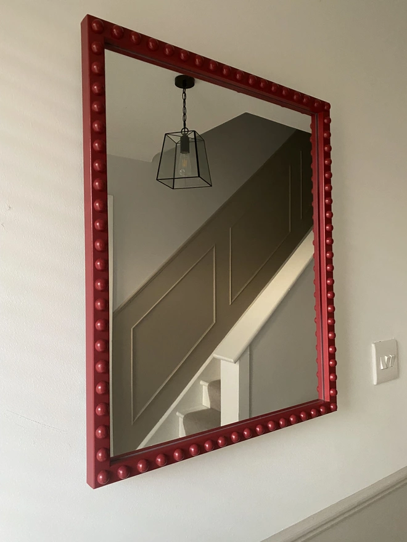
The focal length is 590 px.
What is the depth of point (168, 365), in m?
0.851
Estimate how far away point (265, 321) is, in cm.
96.4
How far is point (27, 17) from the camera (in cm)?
77.7
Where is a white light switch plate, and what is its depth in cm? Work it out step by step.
Pixel: (385, 361)
Opposite edges: (381, 383), (386, 340)
Span in pixels = √((386 − 381)² + (383 − 340)²) = 43 px
Physical span ≈ 8.5 cm
Distance = focal length × physical span ÷ span in pixels = 590 × 8.5 ÷ 43 = 116.6 cm
